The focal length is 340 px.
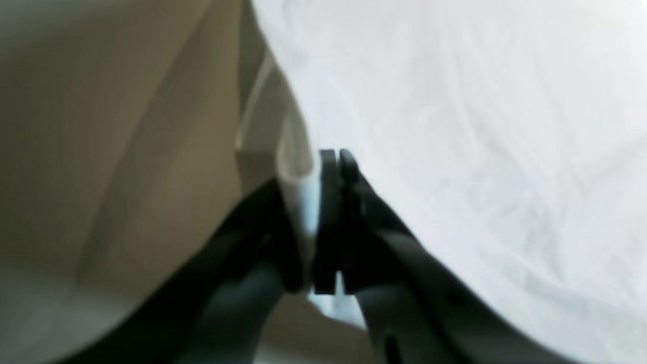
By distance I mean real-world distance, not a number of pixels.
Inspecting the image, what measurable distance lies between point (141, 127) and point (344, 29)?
0.153 metres

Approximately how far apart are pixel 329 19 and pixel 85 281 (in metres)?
0.217

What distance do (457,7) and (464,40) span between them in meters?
0.035

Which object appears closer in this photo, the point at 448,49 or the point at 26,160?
the point at 26,160

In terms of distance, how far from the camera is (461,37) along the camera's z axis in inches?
11.35

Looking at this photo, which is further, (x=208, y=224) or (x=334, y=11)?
(x=334, y=11)

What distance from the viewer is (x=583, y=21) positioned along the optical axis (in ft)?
1.208

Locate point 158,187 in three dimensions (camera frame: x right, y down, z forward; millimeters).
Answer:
(-80, 3, 164)

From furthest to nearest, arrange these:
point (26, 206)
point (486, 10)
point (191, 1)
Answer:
point (486, 10)
point (191, 1)
point (26, 206)

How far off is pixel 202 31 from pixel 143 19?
1.23 inches

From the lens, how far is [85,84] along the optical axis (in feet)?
0.550

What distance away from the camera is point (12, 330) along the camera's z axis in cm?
12.8

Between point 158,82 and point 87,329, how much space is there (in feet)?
0.402

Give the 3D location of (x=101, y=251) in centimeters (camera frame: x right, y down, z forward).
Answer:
(-9.7, 3.1, 14.6)

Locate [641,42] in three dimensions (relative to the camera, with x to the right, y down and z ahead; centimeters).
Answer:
(36.5, -16.0, 39.6)

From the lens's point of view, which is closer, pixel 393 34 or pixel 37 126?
pixel 37 126

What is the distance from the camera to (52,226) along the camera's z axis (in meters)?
0.144

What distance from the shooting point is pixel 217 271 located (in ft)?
0.222

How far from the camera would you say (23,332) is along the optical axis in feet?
0.423

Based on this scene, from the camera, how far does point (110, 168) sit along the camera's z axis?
159 millimetres

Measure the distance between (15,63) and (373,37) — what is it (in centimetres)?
21.1

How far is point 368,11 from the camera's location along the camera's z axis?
26.3cm

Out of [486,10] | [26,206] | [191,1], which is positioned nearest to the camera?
[26,206]
